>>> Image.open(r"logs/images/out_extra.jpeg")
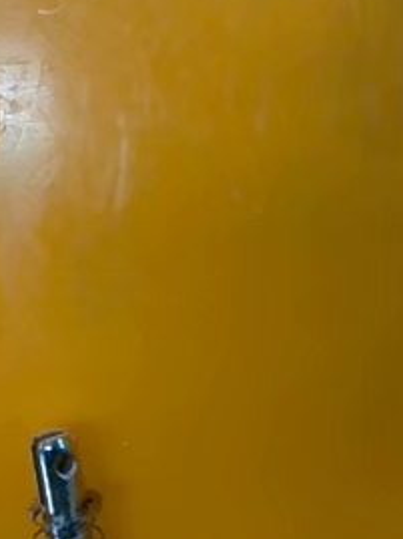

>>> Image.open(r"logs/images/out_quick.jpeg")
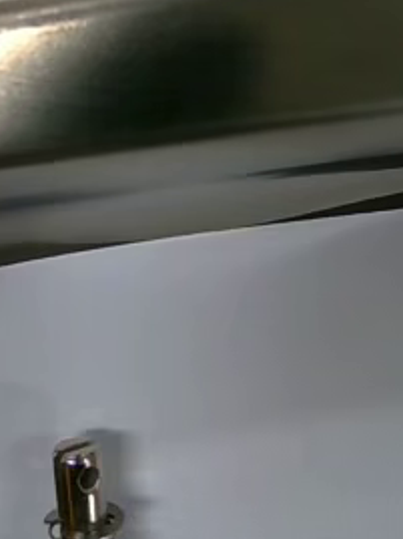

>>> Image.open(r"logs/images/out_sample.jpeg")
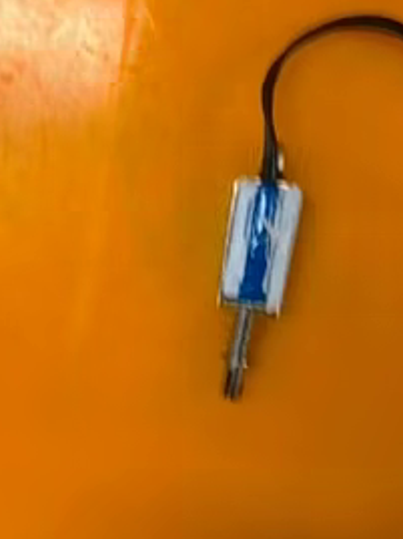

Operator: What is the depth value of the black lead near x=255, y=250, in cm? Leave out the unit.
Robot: 18.4
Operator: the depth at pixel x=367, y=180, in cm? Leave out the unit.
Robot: 19.6
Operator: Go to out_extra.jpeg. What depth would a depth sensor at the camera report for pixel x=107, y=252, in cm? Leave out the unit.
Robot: 9.8
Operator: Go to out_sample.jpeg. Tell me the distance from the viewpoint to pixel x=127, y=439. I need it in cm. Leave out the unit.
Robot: 20.2
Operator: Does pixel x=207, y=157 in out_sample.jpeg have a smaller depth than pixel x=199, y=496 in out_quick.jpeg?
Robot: No
